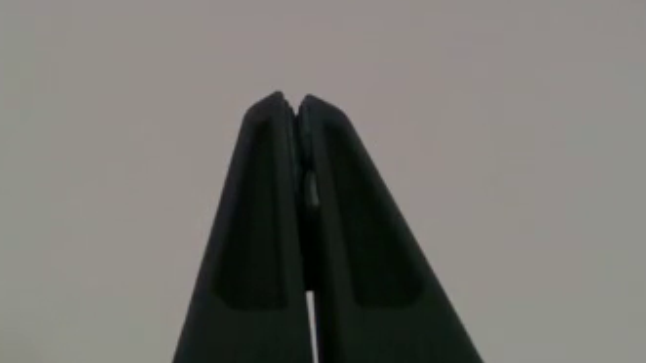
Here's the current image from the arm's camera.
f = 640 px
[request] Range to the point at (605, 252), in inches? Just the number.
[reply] 15.2
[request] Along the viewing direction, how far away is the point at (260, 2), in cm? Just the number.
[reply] 52.8
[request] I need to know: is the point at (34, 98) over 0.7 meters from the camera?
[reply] nope
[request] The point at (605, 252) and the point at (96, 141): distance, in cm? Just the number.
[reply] 31.8
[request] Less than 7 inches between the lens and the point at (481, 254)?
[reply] nope
